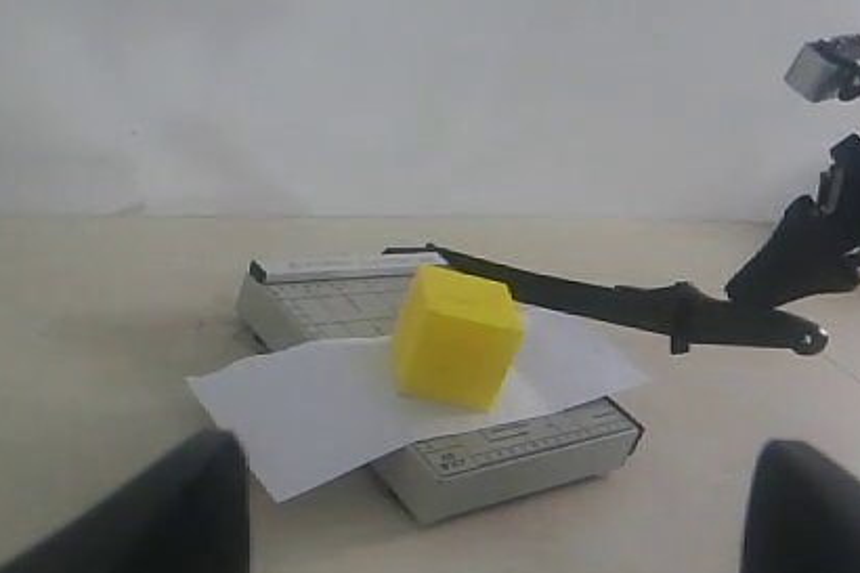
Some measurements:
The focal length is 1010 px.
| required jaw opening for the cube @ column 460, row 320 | 75 mm |
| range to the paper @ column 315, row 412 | 574 mm |
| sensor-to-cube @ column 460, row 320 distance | 592 mm |
